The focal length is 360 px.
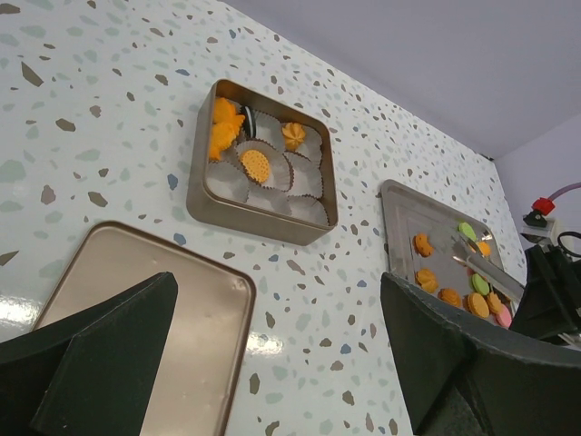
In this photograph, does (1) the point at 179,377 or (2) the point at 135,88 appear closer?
(1) the point at 179,377

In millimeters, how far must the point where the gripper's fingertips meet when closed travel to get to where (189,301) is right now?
249

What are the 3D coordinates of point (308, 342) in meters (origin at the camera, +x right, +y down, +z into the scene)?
(0.014, 0.147, 0.426)

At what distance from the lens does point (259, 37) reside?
635 millimetres

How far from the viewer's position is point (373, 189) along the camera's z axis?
0.632 m

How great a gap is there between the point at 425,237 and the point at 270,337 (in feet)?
1.224

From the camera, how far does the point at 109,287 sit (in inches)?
13.04

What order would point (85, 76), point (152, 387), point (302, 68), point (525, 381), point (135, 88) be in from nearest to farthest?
point (525, 381), point (152, 387), point (85, 76), point (135, 88), point (302, 68)

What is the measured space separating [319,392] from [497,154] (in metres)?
0.914

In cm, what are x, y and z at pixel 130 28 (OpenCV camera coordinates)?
(-22.7, -26.2, 47.7)

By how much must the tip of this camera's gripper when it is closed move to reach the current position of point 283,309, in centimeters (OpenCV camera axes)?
(-0.7, 8.2, 27.9)

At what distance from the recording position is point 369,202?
60.8 centimetres

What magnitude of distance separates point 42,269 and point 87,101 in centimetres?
20.0

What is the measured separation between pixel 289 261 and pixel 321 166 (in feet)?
0.502

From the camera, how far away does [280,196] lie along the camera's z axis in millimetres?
470

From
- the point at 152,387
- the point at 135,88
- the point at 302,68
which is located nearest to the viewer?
the point at 152,387

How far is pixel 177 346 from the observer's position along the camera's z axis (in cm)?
34.3

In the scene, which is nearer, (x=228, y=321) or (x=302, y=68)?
(x=228, y=321)

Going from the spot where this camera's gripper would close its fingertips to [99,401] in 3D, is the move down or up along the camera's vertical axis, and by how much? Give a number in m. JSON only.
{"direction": "down", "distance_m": 0.022}

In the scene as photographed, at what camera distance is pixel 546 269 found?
1.356 ft

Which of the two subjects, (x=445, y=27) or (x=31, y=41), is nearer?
(x=31, y=41)

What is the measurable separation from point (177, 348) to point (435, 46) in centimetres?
73.6

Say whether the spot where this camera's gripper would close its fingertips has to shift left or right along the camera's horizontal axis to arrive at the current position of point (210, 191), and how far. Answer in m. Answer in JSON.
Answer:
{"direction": "left", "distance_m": 0.082}

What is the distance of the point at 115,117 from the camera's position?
1.346ft

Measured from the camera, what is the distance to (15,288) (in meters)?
0.293

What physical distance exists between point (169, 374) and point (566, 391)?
13.46 inches

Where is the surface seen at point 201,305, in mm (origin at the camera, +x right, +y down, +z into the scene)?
(-100, 89, 372)
